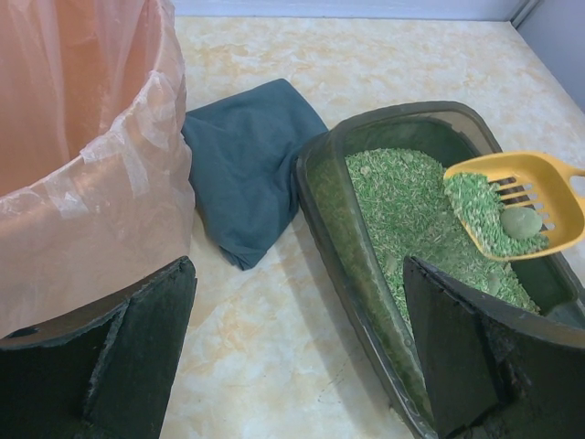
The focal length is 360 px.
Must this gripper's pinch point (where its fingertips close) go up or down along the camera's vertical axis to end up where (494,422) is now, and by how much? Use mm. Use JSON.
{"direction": "down", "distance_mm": 26}

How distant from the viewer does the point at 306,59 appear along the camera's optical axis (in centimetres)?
57.3

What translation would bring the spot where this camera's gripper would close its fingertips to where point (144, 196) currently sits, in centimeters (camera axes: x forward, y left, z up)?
(1.6, 7.2, 3.0)

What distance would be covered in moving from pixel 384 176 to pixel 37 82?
36.8 centimetres

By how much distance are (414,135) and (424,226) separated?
13.1cm

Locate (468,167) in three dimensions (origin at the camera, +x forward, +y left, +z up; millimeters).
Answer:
(338, -163, 50)

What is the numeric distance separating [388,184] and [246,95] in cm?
21.6

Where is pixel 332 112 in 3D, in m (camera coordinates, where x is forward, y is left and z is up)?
(0.531, -0.052, 0.161)

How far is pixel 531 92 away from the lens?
680 millimetres

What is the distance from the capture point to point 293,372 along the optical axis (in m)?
0.351

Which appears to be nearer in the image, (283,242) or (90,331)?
(90,331)

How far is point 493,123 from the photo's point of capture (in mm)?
608

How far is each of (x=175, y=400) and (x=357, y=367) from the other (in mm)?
179

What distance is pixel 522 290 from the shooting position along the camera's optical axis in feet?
1.389

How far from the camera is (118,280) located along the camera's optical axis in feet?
0.591

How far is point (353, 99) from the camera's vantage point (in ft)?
1.820

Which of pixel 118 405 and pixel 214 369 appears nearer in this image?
pixel 118 405

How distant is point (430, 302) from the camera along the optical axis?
115 millimetres

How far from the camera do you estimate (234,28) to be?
0.571m

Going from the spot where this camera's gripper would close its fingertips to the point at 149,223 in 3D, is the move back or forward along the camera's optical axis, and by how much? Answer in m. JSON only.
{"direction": "forward", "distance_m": 0.028}

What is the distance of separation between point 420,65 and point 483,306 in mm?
649

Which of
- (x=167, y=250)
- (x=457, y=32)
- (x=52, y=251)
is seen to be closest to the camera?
(x=52, y=251)

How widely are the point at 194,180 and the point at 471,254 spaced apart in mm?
332

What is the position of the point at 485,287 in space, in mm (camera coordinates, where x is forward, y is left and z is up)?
(407, -217, -78)

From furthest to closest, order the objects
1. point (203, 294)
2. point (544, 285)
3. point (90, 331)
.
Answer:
point (544, 285), point (203, 294), point (90, 331)

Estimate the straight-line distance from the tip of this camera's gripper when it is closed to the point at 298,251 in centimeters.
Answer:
26.4

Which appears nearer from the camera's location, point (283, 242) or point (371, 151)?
point (283, 242)
